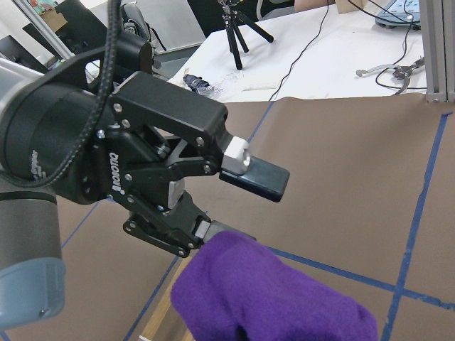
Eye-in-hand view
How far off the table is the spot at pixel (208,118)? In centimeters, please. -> 38.8 centimetres.
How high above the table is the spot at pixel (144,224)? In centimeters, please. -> 31.0 centimetres.
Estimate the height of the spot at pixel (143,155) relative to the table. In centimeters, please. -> 38.3 centimetres.
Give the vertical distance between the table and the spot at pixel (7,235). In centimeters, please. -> 37.5 centimetres.
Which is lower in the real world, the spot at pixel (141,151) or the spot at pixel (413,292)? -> The spot at pixel (413,292).
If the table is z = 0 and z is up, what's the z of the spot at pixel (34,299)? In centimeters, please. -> 33.0 centimetres.
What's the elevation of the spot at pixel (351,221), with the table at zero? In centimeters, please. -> 0.0 centimetres.
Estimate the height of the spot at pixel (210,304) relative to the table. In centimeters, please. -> 30.9 centimetres.
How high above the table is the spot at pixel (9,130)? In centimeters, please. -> 43.6 centimetres.
